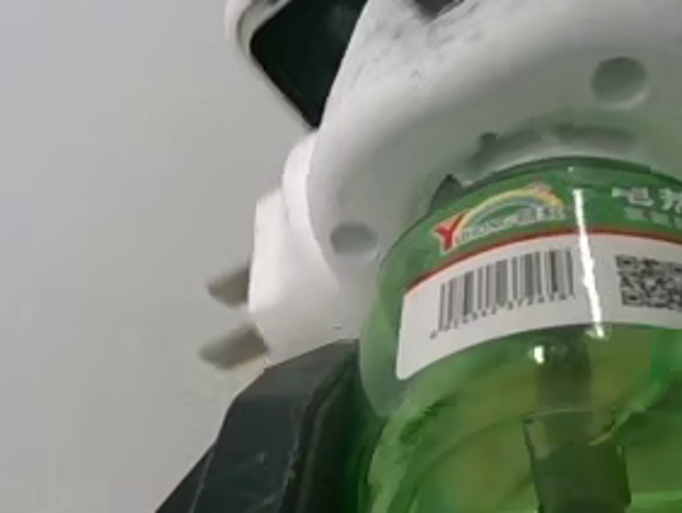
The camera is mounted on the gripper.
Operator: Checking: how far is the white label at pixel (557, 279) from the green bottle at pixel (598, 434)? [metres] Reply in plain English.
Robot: Measured point to point, the white label at pixel (557, 279) and the green bottle at pixel (598, 434) are 0.012 metres apart.
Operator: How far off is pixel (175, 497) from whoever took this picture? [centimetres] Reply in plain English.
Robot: The depth of pixel (175, 497) is 7.3 centimetres.
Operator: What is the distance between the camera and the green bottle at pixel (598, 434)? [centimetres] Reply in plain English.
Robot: From the viewpoint of this photo, the green bottle at pixel (598, 434) is 7.0 centimetres away.
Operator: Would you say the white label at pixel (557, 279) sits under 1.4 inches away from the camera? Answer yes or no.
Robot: no
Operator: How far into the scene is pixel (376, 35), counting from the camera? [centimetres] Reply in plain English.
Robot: The distance from the camera to pixel (376, 35) is 10.2 centimetres.
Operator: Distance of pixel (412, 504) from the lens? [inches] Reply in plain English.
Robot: Pixel (412, 504) sits 3.0 inches from the camera.
